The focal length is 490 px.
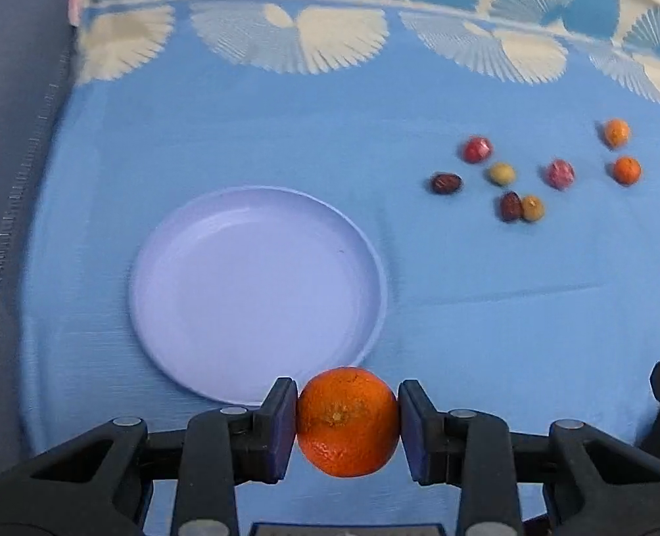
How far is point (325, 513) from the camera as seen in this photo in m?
0.311

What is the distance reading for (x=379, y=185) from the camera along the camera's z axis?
48.1cm

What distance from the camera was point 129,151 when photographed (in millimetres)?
472

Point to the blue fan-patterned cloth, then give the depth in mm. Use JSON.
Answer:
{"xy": [562, 260], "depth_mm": 451}

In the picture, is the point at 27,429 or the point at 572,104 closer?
the point at 27,429

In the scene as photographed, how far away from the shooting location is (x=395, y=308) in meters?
0.406

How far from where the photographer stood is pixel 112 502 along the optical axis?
6.4 centimetres

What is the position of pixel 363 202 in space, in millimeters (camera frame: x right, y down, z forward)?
(32, -63, 468)

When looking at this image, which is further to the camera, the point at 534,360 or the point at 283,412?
the point at 534,360

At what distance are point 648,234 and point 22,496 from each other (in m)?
0.603

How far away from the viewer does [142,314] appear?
0.353m

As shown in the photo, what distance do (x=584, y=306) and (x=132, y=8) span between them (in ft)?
2.160

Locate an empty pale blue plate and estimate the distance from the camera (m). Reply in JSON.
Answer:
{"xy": [259, 293], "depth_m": 0.393}

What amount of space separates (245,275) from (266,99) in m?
0.242

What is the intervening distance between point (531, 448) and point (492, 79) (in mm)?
618

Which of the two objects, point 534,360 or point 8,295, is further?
point 534,360

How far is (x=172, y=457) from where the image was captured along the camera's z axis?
0.306 feet

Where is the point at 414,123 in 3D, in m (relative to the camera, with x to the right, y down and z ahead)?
(0.096, -0.166, 0.538)

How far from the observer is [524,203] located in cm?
46.5
